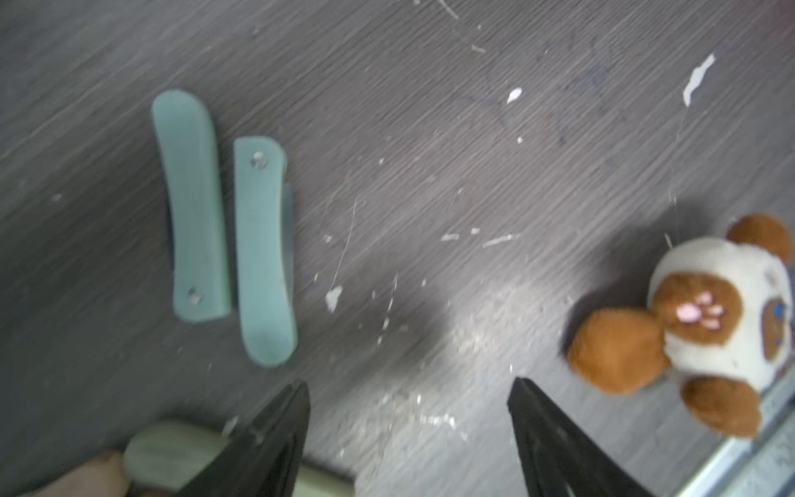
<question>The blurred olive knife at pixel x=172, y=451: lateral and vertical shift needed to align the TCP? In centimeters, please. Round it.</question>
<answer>The gripper is lined up with the blurred olive knife at pixel x=172, y=451 once it moves 10 cm to the left and 4 cm down.</answer>
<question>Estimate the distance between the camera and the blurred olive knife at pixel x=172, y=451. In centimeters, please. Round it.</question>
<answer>The distance from the camera to the blurred olive knife at pixel x=172, y=451 is 12 cm.</answer>
